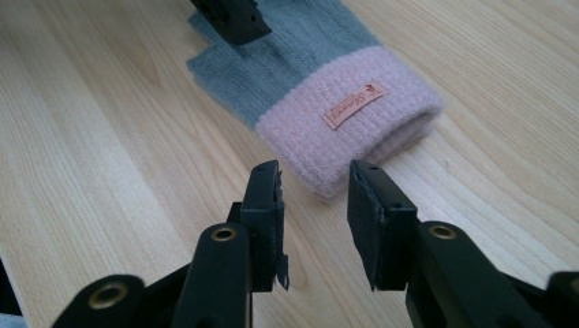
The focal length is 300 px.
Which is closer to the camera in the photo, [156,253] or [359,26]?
[156,253]

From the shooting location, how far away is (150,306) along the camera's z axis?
61mm

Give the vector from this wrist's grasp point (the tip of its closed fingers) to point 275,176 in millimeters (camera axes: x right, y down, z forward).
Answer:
(-13, -4, -21)

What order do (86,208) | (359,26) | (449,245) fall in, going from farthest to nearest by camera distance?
(359,26), (86,208), (449,245)

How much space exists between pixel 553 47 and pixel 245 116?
0.673ft

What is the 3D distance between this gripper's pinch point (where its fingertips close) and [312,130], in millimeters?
33

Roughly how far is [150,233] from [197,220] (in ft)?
0.083

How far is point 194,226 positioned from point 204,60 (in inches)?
3.72

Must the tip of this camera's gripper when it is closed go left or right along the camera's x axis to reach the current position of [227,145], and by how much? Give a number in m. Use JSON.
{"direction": "left", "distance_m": 0.045}

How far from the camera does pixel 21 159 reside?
17.7 cm

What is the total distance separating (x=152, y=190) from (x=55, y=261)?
60 mm

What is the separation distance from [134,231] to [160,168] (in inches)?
1.45

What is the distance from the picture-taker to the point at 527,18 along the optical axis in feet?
0.662

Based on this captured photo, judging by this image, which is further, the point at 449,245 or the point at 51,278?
the point at 51,278

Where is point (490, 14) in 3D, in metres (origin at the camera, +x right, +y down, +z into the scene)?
(0.141, -0.105, 0.204)

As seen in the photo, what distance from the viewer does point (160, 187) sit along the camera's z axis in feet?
0.547

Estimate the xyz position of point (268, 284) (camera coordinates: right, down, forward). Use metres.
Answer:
(-0.005, 0.031, 0.077)

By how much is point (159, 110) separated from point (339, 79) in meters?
0.114

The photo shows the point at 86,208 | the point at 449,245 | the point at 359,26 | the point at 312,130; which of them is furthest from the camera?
the point at 359,26

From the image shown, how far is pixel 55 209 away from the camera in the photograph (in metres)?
0.164

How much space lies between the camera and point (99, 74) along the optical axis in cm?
19.7

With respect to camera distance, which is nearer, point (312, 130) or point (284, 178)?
point (312, 130)

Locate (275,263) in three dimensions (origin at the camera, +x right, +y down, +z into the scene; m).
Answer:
(-0.003, 0.026, 0.077)

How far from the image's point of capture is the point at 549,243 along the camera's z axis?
148mm

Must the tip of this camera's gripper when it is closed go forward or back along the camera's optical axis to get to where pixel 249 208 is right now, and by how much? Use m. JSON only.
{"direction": "back", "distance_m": 0.038}

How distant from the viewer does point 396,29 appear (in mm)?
202

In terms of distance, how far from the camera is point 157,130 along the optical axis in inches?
7.09
